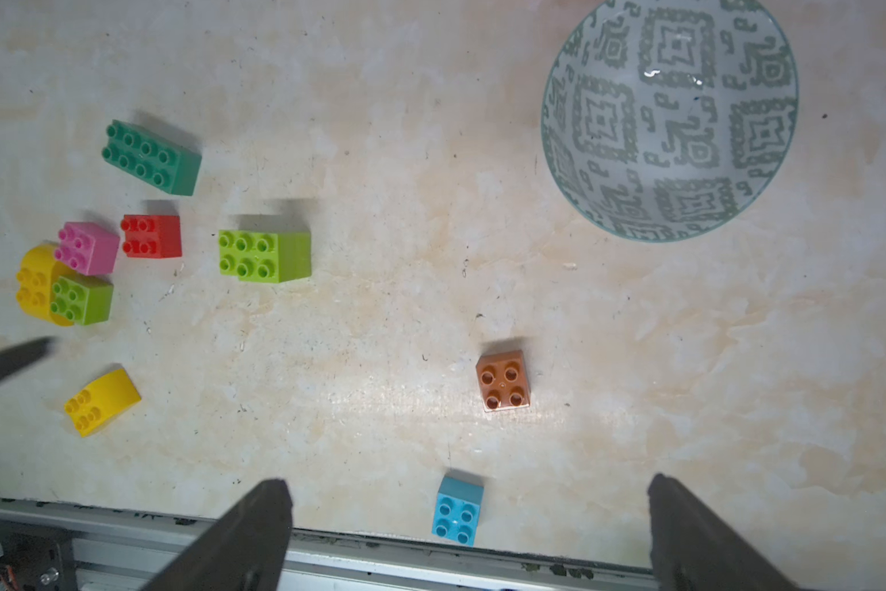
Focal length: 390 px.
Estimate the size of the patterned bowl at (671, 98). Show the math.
True size ≈ 11.4 cm
Opposite edges: (583, 21), (757, 195)
Size in the image = √((757 − 583)² + (195 − 21)²) = 246 px
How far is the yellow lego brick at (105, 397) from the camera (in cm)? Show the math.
True size ≈ 6.0 cm
Opposite edges: (72, 420), (131, 381)
Size in the image = √((131 − 72)² + (420 − 381)²) = 71 px
Distance from the camera = focal length × true size ÷ size in the image = 390 × 6.0 ÷ 71 = 33.0 cm
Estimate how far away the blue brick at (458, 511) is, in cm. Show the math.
True size ≈ 3.1 cm
Opposite edges: (436, 507), (479, 515)
Size in the image = √((479 − 436)² + (515 − 507)²) = 44 px
Distance from the camera = focal length × true size ÷ size in the image = 390 × 3.1 ÷ 44 = 27.5 cm
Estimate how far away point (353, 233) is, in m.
0.286
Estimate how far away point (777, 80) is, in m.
0.180
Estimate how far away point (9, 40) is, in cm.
32.7
